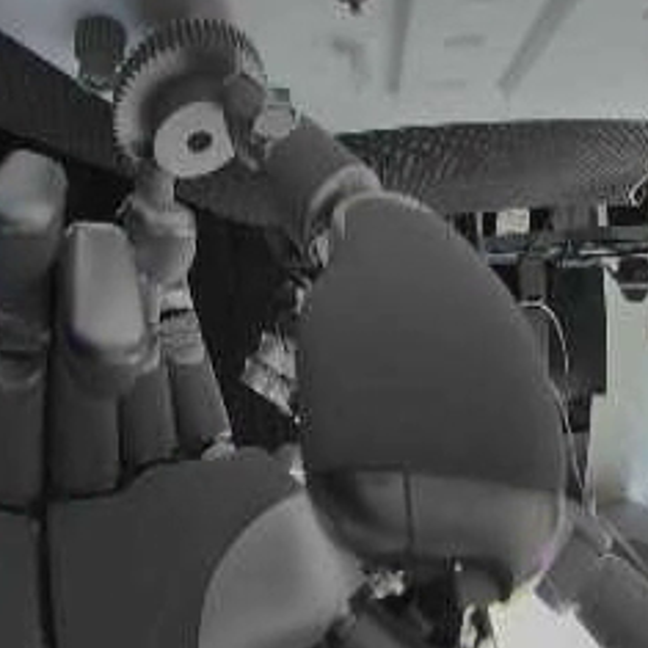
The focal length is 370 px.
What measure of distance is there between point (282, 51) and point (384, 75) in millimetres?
58

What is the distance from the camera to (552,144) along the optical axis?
0.28 m

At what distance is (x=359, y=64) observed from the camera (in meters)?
0.15

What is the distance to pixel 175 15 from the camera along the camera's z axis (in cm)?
11.1

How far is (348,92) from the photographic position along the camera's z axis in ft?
0.62

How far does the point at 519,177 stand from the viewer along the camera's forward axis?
388mm

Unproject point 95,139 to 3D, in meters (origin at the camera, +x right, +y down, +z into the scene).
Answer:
(-0.164, -0.105, 0.219)

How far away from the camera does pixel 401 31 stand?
0.13 meters

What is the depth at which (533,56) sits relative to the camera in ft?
0.46

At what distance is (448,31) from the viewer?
127mm

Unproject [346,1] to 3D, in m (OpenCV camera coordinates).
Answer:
(0.010, -0.075, 0.093)

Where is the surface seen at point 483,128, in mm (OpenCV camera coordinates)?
(124, -110, 253)

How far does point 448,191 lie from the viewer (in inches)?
17.64
